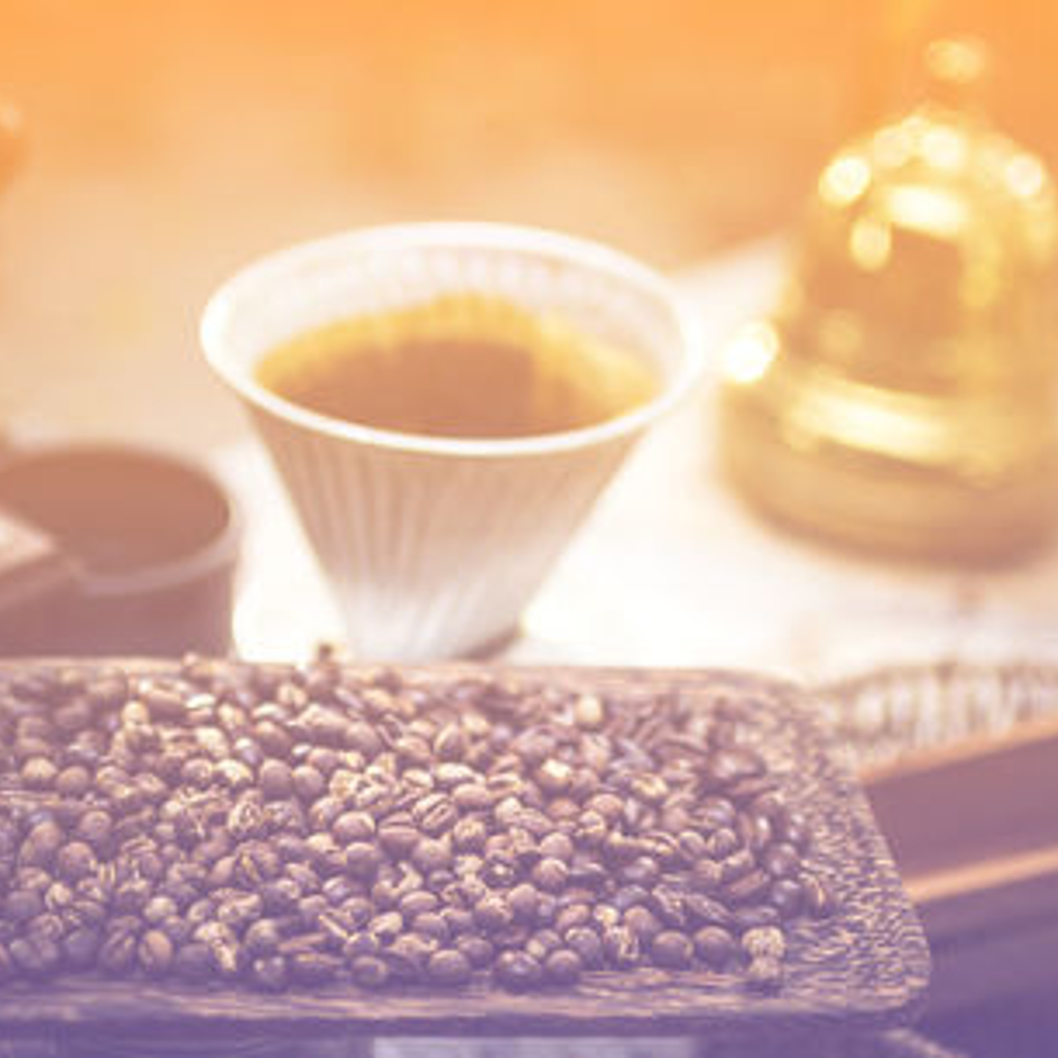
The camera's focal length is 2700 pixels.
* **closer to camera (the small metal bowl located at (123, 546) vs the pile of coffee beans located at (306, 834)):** the pile of coffee beans
